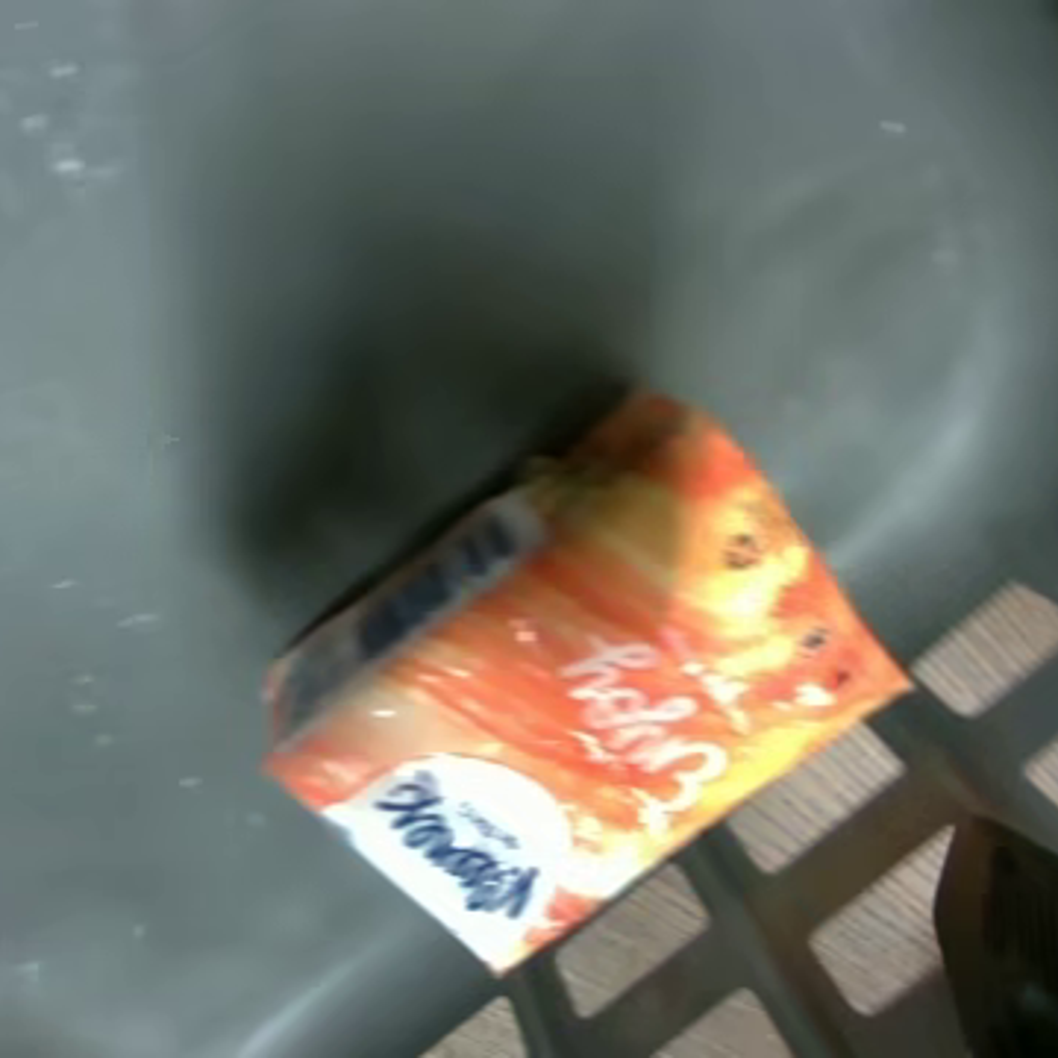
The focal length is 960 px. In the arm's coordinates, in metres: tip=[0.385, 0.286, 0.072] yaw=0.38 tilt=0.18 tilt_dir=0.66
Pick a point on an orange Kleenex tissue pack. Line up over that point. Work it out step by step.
Orange Kleenex tissue pack: pixel (609, 659)
Where the gripper would land: (420, 722)
Offset right in the picture ≈ 0.024 m
Offset up in the picture ≈ 0.008 m
Picture right, in the arm's axes = (cos(yaw), sin(yaw)) = (cos(0.38), sin(0.38)) = (0.929, 0.371)
Picture up, in the arm's axes = (-sin(yaw), cos(yaw)) = (-0.371, 0.929)
Move = offset right × picture right + offset up × picture up = 0.024 × (0.929, 0.371) + 0.008 × (-0.371, 0.929) = (0.019, 0.016) m
Target = tip + move = (0.385, 0.286) + (0.019, 0.016) = (0.404, 0.302) m
Distance to move = √(0.019² + 0.016²) = 0.025 m
Lined up before moving (within 0.02 m)? 0.025 ≥ 0.02, so no
